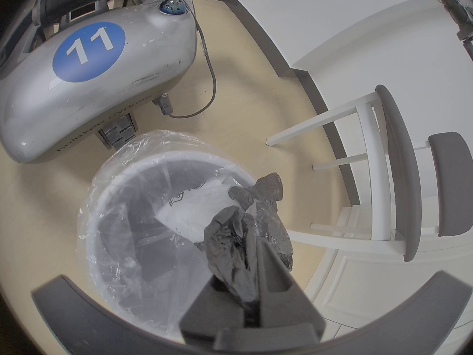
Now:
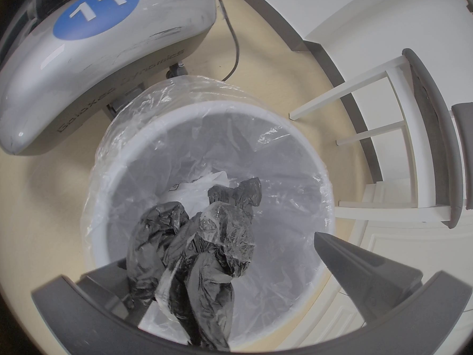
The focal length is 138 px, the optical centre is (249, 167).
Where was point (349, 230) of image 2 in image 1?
[321, 253]
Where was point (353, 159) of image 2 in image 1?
[329, 183]
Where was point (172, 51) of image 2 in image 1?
[152, 92]
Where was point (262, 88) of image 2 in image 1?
[243, 114]
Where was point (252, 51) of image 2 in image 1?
[238, 77]
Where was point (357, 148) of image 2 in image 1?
[335, 172]
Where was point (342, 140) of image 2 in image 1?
[318, 166]
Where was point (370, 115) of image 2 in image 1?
[350, 142]
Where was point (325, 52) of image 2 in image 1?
[312, 79]
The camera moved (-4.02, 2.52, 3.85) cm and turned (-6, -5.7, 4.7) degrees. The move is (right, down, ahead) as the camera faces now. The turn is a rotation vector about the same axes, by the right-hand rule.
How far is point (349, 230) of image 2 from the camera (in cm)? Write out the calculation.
In image 1: (321, 253)
Lens distortion: too large to triangulate
Depth by eye ≈ 65.7 cm
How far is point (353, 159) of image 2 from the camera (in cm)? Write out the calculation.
In image 1: (329, 183)
Lens distortion: too large to triangulate
Depth by eye ≈ 76.2 cm
